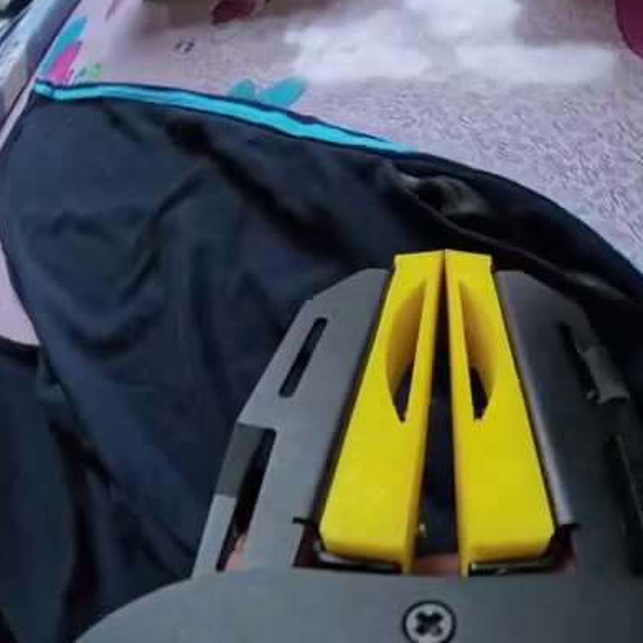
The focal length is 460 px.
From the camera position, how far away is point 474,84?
0.229 metres

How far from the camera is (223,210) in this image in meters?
0.306

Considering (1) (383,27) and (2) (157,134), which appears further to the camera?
(2) (157,134)

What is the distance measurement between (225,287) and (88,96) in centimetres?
42.2

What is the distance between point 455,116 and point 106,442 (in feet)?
0.988

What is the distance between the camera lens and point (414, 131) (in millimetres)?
245

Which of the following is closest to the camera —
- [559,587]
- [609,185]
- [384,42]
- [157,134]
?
[559,587]

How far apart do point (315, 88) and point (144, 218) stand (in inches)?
6.69

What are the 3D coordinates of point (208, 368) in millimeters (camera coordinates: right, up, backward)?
(-68, -29, -279)

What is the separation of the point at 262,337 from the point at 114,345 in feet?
0.467

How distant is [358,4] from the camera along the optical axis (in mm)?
301

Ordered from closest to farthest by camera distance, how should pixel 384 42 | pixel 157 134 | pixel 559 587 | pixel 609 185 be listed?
pixel 559 587 < pixel 609 185 < pixel 384 42 < pixel 157 134

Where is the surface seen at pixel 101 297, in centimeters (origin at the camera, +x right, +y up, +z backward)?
(-18.0, 1.5, -36.4)

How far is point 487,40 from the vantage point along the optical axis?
0.758ft

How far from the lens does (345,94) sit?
28.2 centimetres

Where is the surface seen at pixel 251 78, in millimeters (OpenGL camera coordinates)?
(-64, 192, -344)

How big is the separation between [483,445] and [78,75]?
0.759m

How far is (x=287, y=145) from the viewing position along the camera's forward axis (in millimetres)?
268

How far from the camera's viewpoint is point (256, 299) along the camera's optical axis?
10.65 inches

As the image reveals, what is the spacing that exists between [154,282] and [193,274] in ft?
0.143

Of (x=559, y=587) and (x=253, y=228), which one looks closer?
(x=559, y=587)

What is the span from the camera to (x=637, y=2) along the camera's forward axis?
0.587ft

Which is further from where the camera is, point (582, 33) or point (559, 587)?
point (582, 33)
